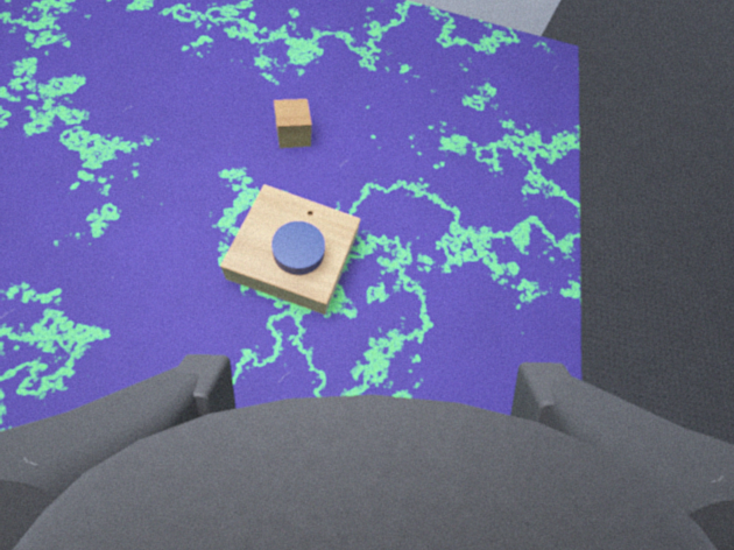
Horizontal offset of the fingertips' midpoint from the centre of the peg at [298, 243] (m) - 0.127 meters
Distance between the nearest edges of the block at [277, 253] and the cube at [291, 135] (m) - 0.054 meters
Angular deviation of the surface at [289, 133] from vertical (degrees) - 0°
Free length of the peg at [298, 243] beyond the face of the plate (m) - 0.013 meters
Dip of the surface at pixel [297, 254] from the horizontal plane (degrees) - 0°
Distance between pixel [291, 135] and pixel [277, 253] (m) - 0.120 meters
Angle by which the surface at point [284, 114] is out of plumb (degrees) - 90°
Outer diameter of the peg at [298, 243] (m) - 0.036 meters
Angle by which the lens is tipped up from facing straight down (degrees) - 25°
